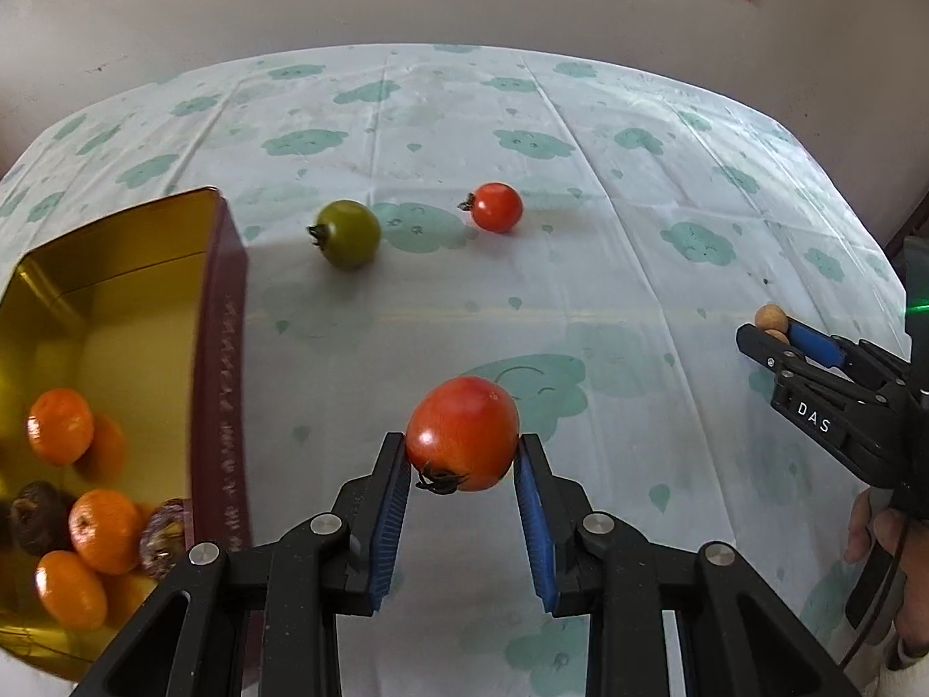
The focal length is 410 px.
open gripper how much for the glossy red tomato seen at (462,443)?
A: 5.9 cm B: 3.1 cm
Answer: B
Compute the norm of the vector from the gold-lined tin seen at (214,260) to the glossy red tomato seen at (462,443).
A: 13.8 cm B: 9.0 cm C: 5.8 cm
Answer: A
Estimate the distance from the camera to the gold-lined tin seen at (214,260).
A: 15.8 cm B: 9.0 cm C: 5.1 cm
Answer: A
Which one is farther, camera-wise: the green tomato seen at (348,233) or the glossy red tomato seen at (462,443)?
A: the green tomato B: the glossy red tomato
Answer: A
